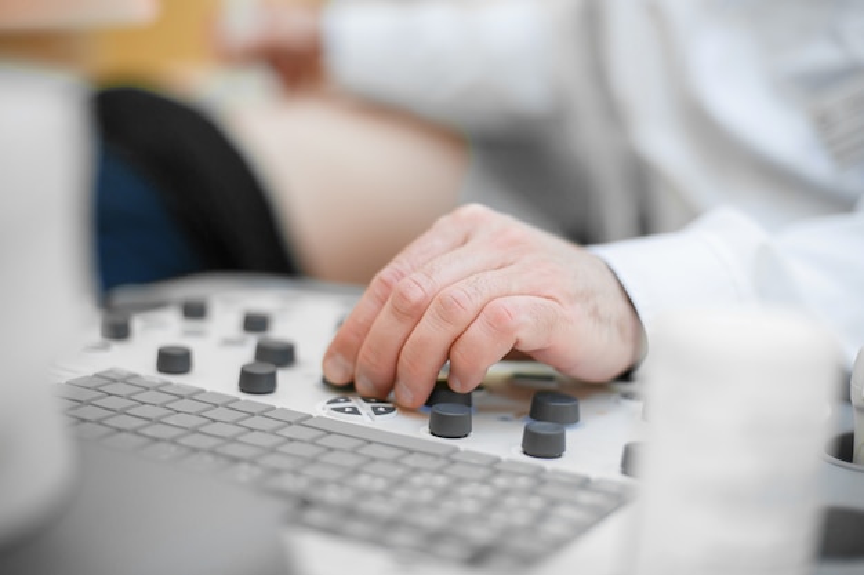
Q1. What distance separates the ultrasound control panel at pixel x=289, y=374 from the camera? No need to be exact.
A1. Estimated at 72 cm.

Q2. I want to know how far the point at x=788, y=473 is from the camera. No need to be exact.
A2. It's roughly 48 cm from the lens.

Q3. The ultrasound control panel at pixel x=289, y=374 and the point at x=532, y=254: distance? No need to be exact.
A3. I get 14 cm.

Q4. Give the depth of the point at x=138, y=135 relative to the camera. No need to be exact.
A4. 105 cm.

